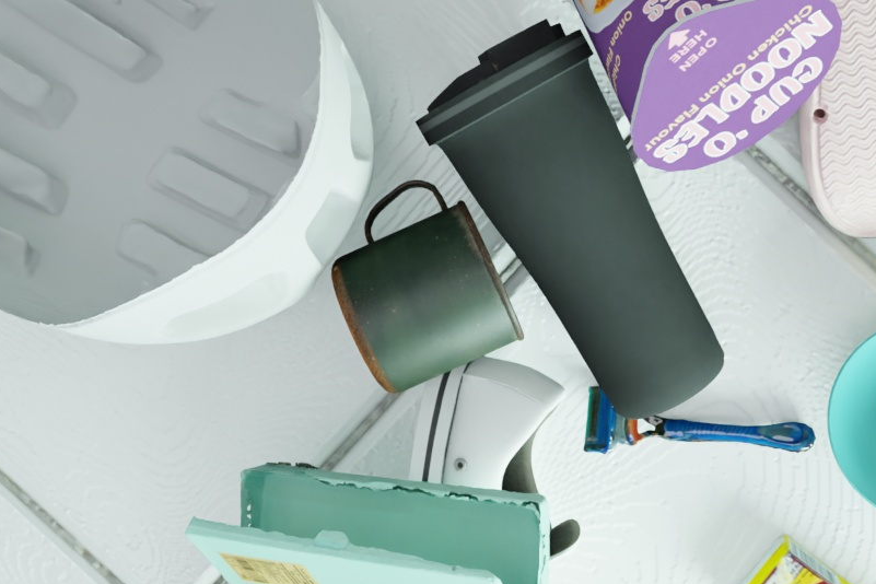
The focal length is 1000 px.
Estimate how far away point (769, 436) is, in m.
0.608
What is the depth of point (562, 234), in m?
0.519
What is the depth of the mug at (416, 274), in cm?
55.6
